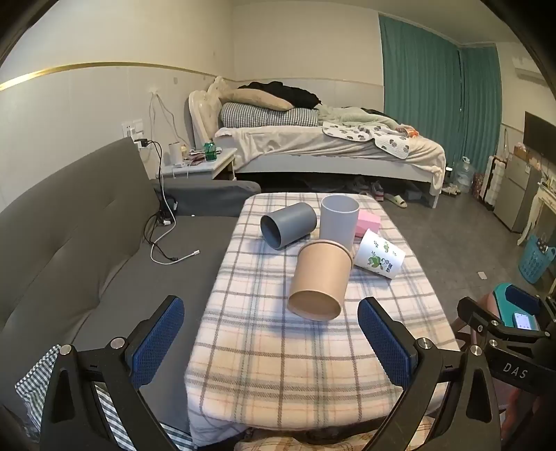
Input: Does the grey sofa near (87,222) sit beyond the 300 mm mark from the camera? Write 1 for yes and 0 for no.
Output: 1
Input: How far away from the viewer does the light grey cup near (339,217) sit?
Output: About 343 mm.
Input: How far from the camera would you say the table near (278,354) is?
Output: About 247 mm.
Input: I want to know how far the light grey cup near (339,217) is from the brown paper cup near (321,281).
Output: About 135 mm.
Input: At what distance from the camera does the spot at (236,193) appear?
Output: About 916 mm.
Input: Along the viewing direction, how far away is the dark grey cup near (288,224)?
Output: About 401 mm.
